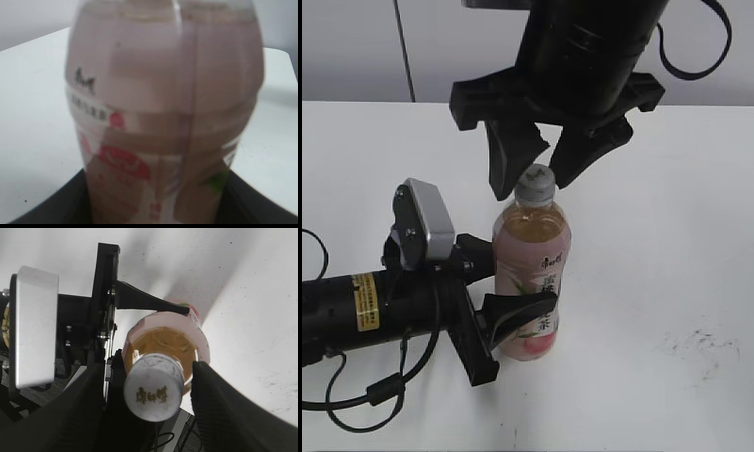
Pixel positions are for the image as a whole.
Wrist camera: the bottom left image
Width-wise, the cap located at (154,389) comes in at 28 mm.
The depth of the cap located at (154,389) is 106 mm.
